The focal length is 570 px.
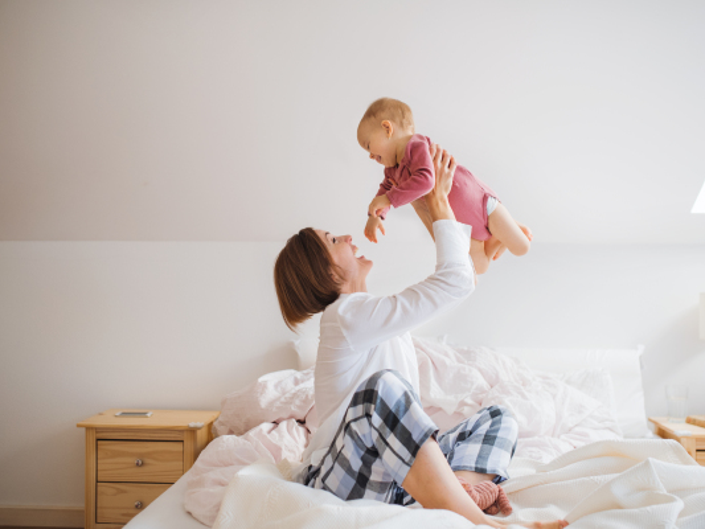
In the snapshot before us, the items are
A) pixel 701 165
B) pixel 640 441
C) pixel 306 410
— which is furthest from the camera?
pixel 701 165

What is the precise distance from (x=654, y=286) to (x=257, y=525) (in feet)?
8.12

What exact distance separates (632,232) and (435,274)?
196 centimetres

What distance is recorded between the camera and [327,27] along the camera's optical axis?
2199mm

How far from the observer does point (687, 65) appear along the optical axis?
7.36 ft

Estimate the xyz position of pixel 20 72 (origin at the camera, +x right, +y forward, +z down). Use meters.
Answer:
(-1.40, 2.41, -0.81)

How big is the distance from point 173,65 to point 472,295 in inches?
69.2

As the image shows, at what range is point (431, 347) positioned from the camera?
7.84 feet

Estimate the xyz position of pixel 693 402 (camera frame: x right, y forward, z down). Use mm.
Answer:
(1711, 2818, 693)

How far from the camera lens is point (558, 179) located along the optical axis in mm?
2655

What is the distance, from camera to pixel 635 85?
7.58 ft

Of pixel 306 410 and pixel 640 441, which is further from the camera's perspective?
pixel 306 410

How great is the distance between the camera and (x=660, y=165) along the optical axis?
8.46 ft

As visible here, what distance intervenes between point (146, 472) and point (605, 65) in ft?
8.38

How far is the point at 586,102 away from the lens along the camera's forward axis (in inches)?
93.3

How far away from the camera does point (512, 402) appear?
200 centimetres

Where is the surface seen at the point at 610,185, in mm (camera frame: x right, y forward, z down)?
(1223, 2670, -373)

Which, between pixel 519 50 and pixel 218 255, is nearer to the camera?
pixel 519 50

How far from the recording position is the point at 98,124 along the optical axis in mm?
2548

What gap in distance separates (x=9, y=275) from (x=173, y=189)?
3.43 feet

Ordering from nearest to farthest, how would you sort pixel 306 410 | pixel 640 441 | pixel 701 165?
pixel 640 441, pixel 306 410, pixel 701 165

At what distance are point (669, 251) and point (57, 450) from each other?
328cm
